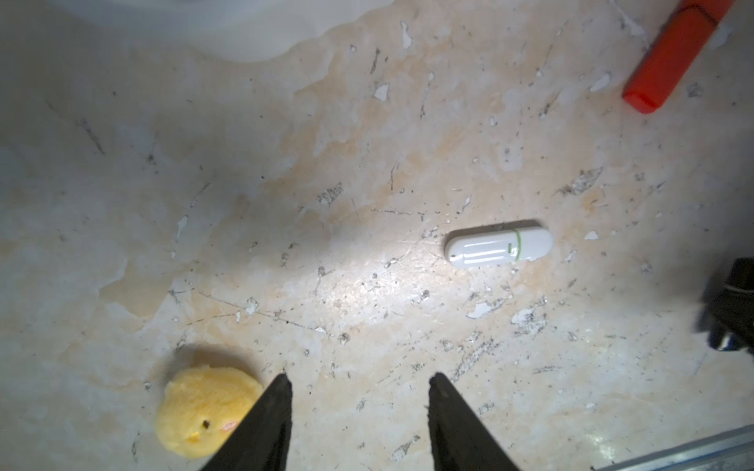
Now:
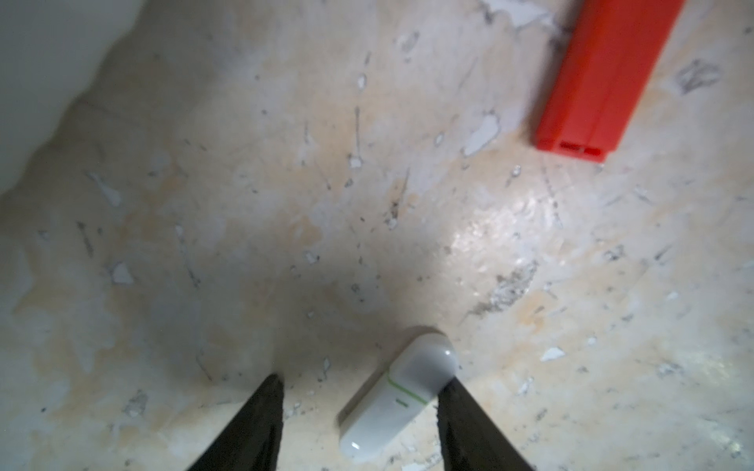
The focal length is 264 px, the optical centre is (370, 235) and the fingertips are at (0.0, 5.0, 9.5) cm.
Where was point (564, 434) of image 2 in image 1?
[580, 304]
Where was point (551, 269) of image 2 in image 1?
[608, 175]
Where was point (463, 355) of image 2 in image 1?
[545, 221]
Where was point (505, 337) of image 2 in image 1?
[571, 214]
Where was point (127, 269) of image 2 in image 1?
[387, 90]
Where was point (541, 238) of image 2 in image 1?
[609, 153]
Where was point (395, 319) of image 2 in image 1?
[519, 181]
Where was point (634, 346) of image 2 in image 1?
[632, 245]
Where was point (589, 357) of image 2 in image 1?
[609, 245]
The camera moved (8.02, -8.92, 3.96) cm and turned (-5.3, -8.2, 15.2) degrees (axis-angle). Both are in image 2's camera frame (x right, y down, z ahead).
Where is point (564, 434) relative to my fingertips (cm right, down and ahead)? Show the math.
In image 1: (580, 304)
Lens distortion: small
Corrected for the turn = (580, 304) rotated by (5.3, 8.2, -15.2) degrees = (657, 217)
Shift in y = 217 - 434 = -217 px
Pixels from centre = 217 - 235 = -18 px
Depth = (focal length * move down - pixels from centre * move ahead) / shift = (264 * (-8.92) - (-18) * 3.96) / (-217) = (-2354.88 - (-71.28)) / (-217) = -2283.6 / (-217) = 10.5 cm
Right of the camera: about 7.8 cm
Down from the camera: about 7.4 cm
From the fingertips = (right, down, depth) - fingertips = (7.8, 7.4, 10.5) - (0.0, 5.0, 9.5) = (7.8, 2.4, 1.0) cm
Between the fingers? no
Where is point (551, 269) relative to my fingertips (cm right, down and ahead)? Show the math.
In image 1: (608, 175)
Lens distortion: small
Corrected for the turn = (608, 175) rotated by (5.3, 8.2, -15.2) degrees = (665, 58)
Shift in y = 58 - 269 = -211 px
Pixels from centre = 58 - 235 = -177 px
Depth = (focal length * move down - pixels from centre * move ahead) / shift = (264 * (-8.92) - (-177) * 3.96) / (-211) = (-2354.88 - (-700.92)) / (-211) = -1653.96 / (-211) = 7.8 cm
Right of the camera = (x - centre x) * depth / focal length = (551 - 370) * 7.8 / 264 = 5.3 cm
Down from the camera = (y - centre y) * depth / focal length = (269 - 235) * 7.8 / 264 = 1.0 cm
From the fingertips = (right, down, depth) - fingertips = (5.3, 1.0, 7.8) - (0.0, 5.0, 9.5) = (5.3, -4.0, -1.7) cm
Between the fingers? no
